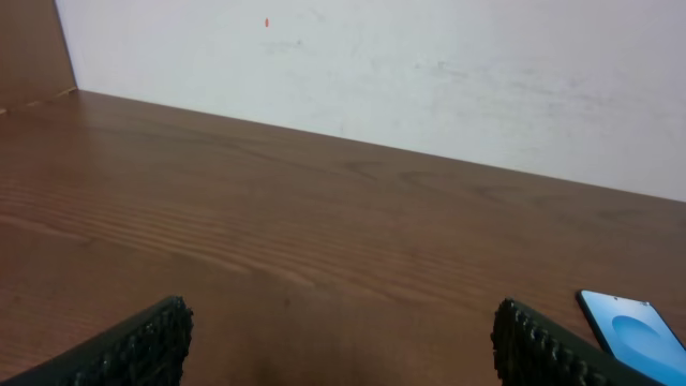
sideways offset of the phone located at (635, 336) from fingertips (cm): right by 26
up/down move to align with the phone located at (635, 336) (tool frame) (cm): down by 18
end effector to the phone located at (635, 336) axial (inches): 6
